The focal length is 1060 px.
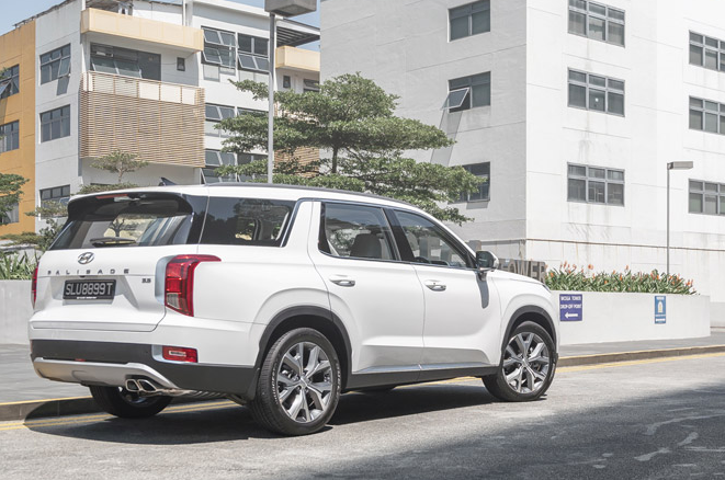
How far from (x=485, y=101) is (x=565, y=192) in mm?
4378

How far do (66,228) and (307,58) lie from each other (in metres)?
51.7

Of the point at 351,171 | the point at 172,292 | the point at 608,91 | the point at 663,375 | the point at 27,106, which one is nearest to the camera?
the point at 172,292

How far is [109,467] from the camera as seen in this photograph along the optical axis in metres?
6.76

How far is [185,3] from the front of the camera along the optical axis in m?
55.0

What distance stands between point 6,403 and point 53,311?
1647 mm

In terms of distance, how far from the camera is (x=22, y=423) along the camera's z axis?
9.06 metres

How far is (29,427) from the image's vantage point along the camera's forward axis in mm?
8764

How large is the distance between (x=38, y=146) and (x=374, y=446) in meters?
48.7

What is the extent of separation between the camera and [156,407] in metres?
9.43

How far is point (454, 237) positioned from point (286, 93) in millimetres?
18982

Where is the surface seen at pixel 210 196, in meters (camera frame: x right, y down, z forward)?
(-1.11, -0.32, 7.83)

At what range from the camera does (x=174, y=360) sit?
7.40 metres

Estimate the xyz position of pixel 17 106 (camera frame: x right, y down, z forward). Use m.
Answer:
(-17.78, -6.89, 55.66)

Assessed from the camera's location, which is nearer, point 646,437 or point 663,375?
point 646,437

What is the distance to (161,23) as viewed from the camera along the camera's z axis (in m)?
52.4

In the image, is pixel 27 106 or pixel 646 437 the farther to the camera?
pixel 27 106

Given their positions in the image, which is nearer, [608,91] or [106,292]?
[106,292]

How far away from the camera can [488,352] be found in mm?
9896

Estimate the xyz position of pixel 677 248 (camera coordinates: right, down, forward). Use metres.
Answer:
(12.69, 0.34, 42.10)

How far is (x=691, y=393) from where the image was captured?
1139cm

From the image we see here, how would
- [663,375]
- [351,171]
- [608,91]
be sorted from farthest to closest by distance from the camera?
[608,91] → [351,171] → [663,375]

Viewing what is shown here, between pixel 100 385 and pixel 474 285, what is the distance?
3454 mm
